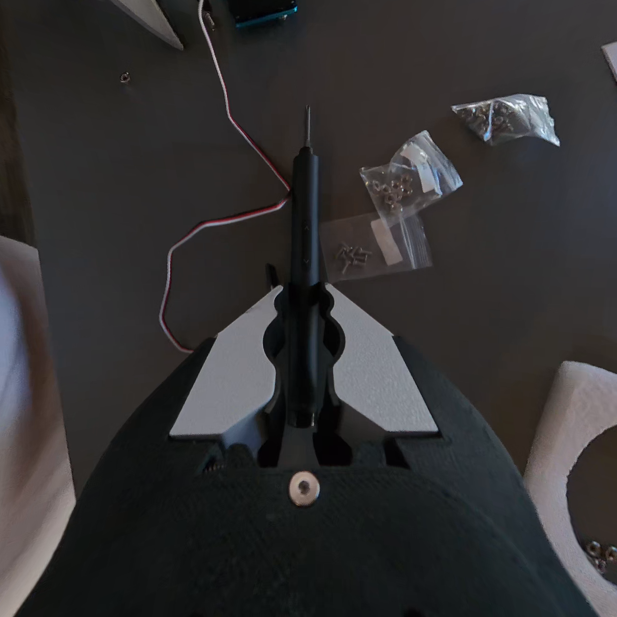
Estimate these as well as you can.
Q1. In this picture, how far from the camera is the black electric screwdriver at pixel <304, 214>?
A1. 14.8 centimeters

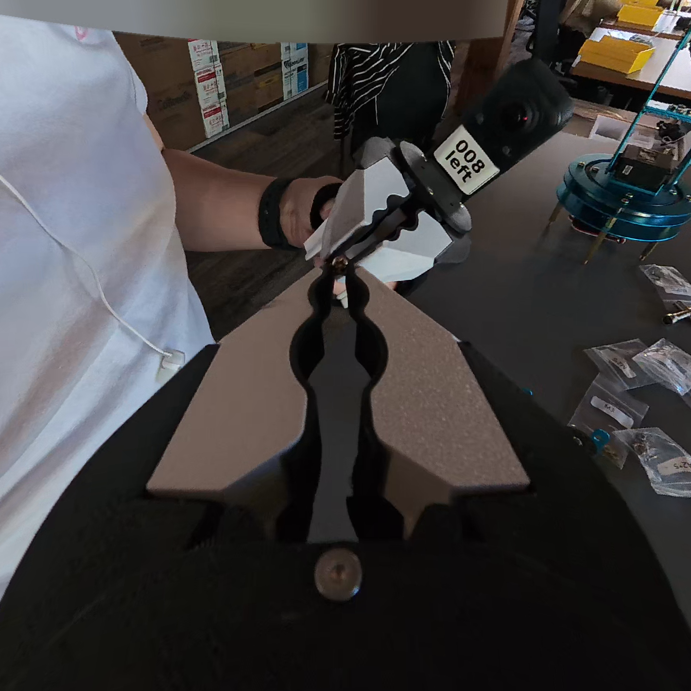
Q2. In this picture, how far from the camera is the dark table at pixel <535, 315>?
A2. 35.9 centimeters

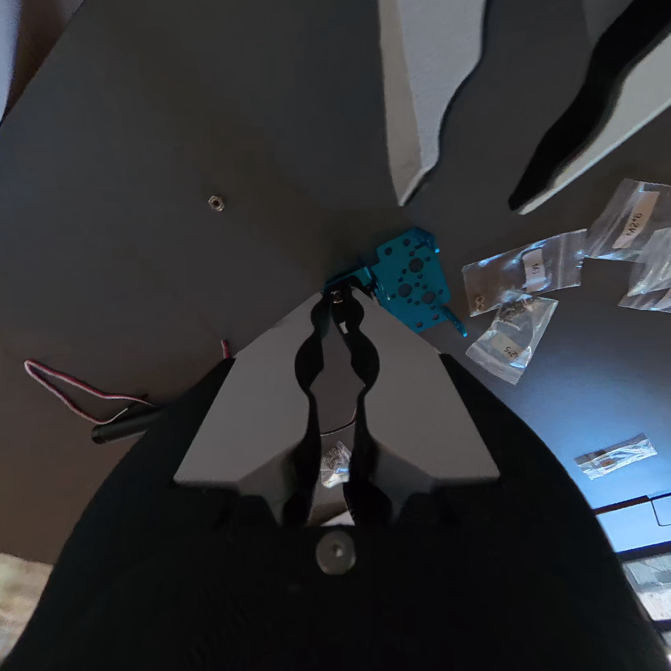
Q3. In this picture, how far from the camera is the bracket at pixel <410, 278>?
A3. 17.9 centimeters

